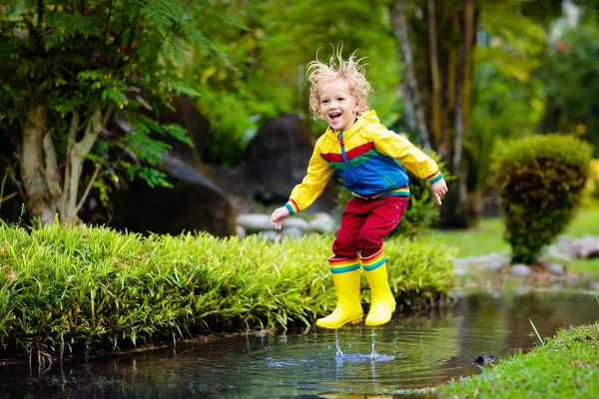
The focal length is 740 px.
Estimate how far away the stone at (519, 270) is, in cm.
910.9
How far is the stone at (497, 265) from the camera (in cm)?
946.1
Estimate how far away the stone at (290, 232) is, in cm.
1066.4
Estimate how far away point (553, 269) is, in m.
9.36
